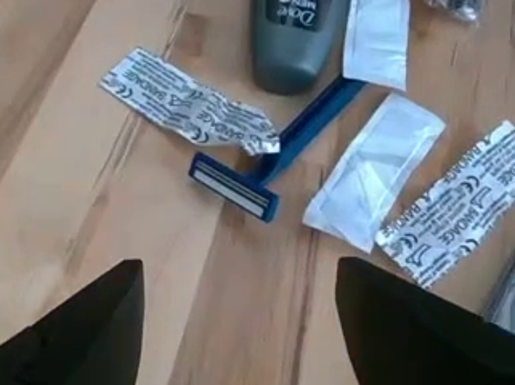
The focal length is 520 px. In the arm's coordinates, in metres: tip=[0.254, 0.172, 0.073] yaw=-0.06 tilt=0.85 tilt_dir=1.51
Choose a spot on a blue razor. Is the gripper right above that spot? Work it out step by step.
Blue razor: at (312, 121)
Spot straight below the gripper: (227, 352)
Error right in the image ≈ 0.037 m
Error up in the image ≈ 0.092 m
Image right, in the arm's axes = (cos(yaw), sin(yaw)) = (cos(-0.06), sin(-0.06)) = (0.998, -0.060)
Image up, in the arm's axes = (-sin(yaw), cos(yaw)) = (0.060, 0.998)
Move = error right × image right + error up × image up = 0.037 × (0.998, -0.060) + 0.092 × (0.060, 0.998) = (0.042, 0.090) m
Target = tip + move = (0.254, 0.172) + (0.042, 0.090) = (0.296, 0.262) m
Distance to move = √(0.042² + 0.090²) = 0.099 m
Lined up (within 0.02 m)? 0.099 ≥ 0.02, so no
